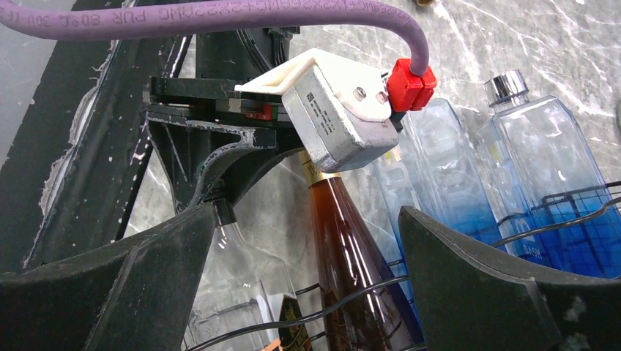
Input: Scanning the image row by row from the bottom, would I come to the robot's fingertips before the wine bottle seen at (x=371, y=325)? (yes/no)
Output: No
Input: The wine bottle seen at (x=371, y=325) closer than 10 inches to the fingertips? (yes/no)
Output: Yes
